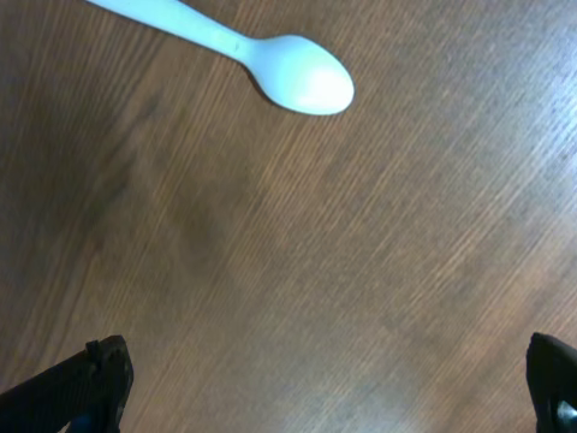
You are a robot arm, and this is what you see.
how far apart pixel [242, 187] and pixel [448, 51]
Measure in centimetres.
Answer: About 12.8cm.
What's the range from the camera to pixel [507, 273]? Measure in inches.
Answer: About 8.2in from the camera.
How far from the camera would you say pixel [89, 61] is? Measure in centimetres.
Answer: The depth is 21.8cm.
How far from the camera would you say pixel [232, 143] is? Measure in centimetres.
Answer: Its depth is about 21.6cm.
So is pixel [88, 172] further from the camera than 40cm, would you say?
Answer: No
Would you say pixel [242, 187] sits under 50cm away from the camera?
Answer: Yes
